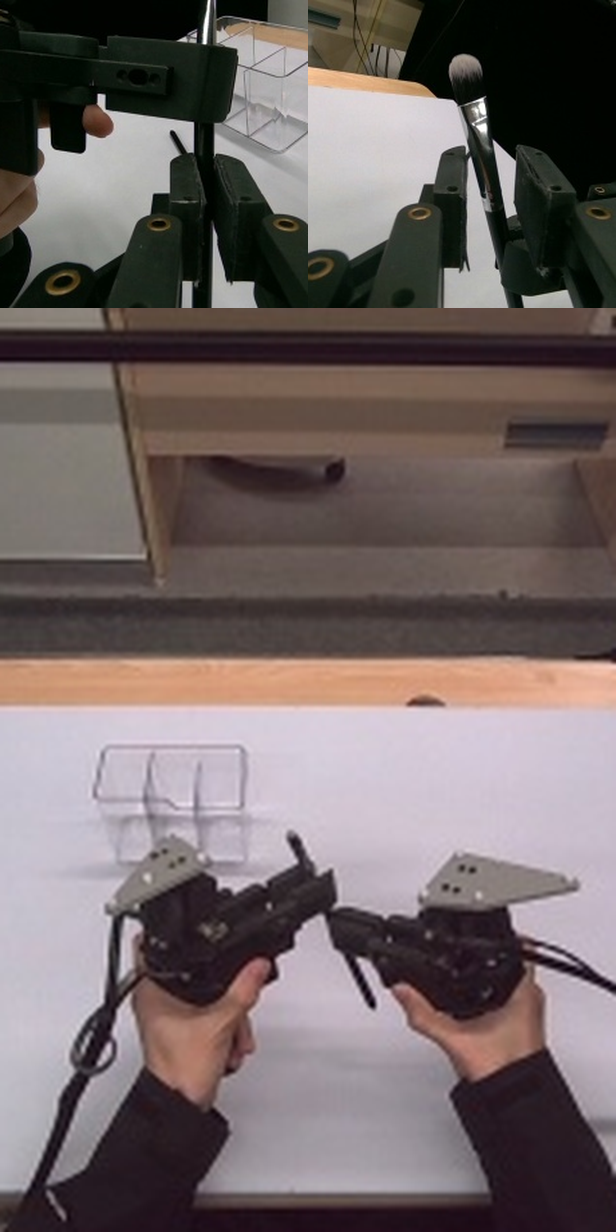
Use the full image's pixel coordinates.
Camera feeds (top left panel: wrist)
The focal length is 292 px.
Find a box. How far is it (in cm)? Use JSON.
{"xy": [271, 87], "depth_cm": 25.2}
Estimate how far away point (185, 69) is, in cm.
8.8
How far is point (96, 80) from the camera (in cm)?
9.7
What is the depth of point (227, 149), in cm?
31.7
